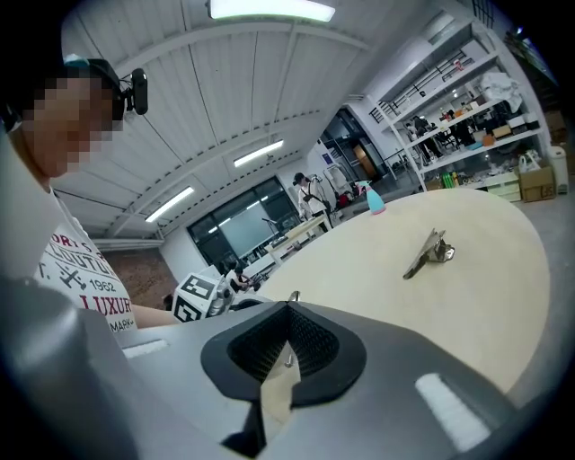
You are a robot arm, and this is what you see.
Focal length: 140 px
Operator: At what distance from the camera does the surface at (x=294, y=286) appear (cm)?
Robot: Approximately 51.4 cm.
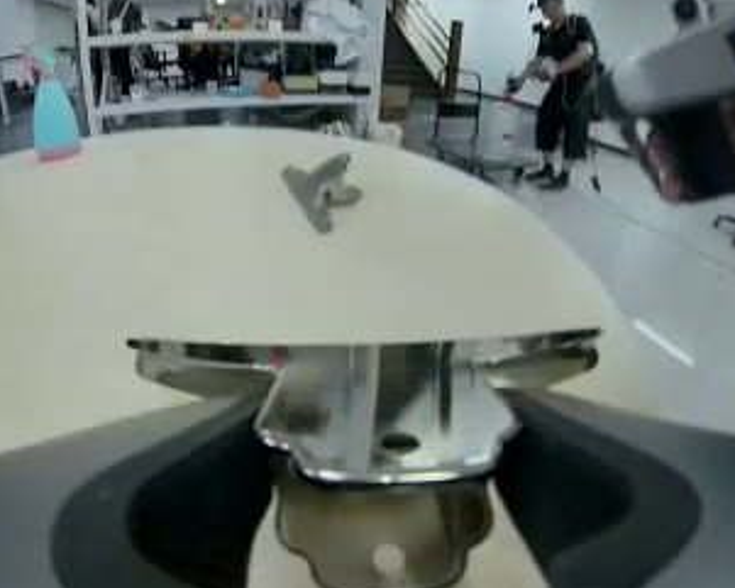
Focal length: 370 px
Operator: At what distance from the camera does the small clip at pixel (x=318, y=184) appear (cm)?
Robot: Approximately 40.0 cm.
